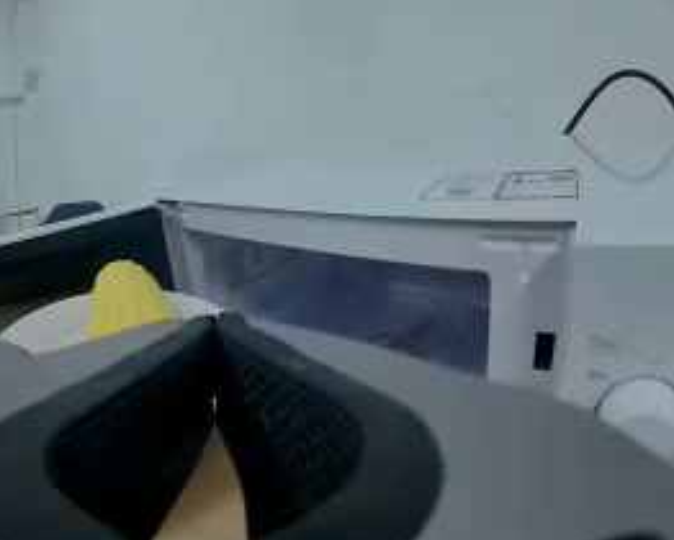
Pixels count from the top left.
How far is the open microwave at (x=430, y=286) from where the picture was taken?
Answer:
~51.2 centimetres
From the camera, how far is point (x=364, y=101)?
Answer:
~75.5 centimetres
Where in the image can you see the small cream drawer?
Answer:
The camera can't see the small cream drawer from here.
